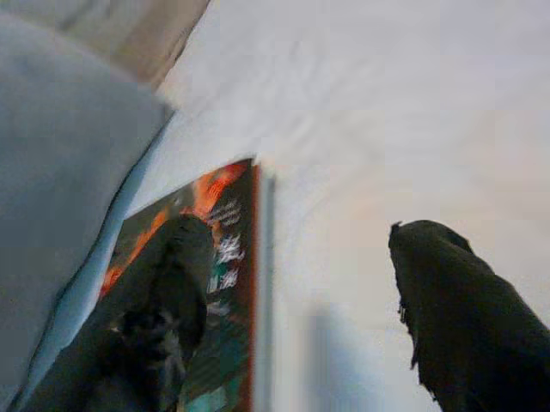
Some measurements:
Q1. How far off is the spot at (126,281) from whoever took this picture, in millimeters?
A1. about 69mm

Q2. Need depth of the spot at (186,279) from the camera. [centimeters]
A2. about 7.5cm

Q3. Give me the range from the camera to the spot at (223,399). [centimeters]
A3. about 16.4cm

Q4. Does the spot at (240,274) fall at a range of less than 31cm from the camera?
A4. yes

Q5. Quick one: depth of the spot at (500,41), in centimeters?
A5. about 20.8cm

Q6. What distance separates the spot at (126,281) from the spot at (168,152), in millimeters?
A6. about 300mm

